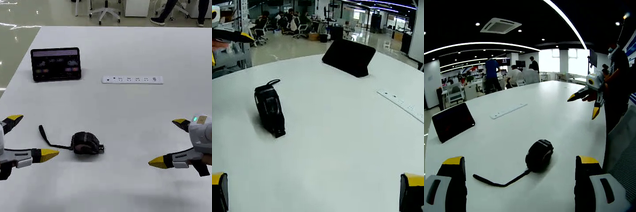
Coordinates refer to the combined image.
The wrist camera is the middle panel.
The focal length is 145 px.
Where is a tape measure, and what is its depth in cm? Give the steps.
Position in the image: (270, 110)
Edges: (266, 83), (272, 134)
Size in pixels = √((272 − 266)² + (134 − 83)²) = 51 px
Physical size ≈ 10.8 cm
Depth = focal length × physical size / size in pixels = 145 × 10.8 / 51 = 30.7 cm
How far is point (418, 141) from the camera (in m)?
0.28
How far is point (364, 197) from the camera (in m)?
0.19
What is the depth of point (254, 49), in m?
3.65
